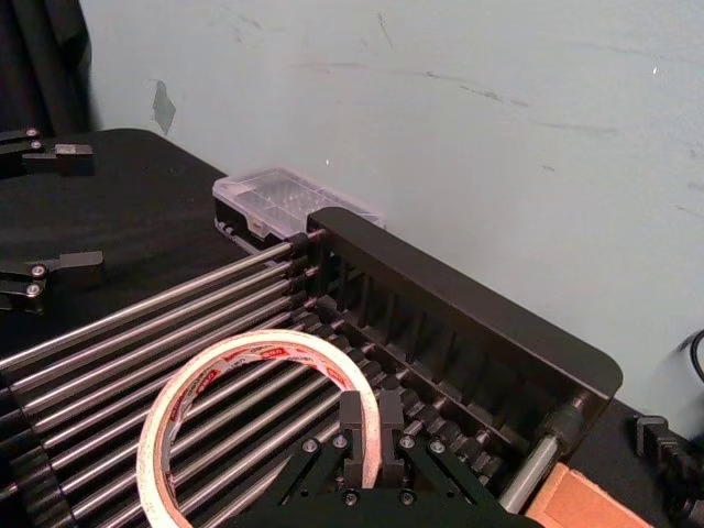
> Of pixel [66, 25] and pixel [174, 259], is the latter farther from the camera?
No
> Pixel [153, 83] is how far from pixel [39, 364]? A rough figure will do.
546 millimeters
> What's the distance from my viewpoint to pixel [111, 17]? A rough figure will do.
652 millimeters
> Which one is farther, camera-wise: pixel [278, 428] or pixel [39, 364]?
Pixel [278, 428]
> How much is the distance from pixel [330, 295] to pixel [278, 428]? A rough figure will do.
119 millimeters
